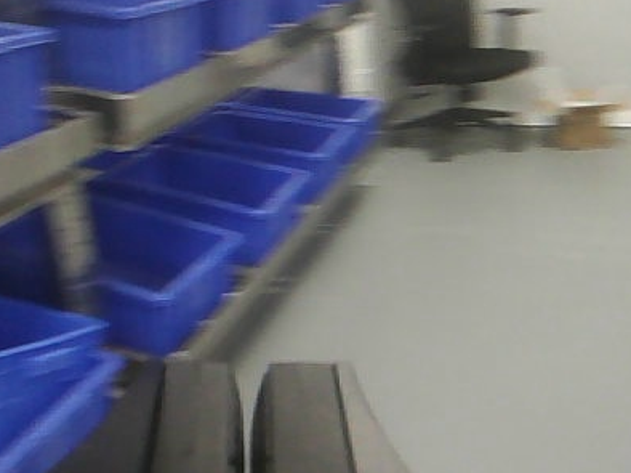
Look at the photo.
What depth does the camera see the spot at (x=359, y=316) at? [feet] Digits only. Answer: 7.4
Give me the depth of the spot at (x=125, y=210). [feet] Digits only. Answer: 6.1
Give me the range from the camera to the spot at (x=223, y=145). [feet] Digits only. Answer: 8.0
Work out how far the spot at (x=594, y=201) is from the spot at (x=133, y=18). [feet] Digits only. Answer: 7.0
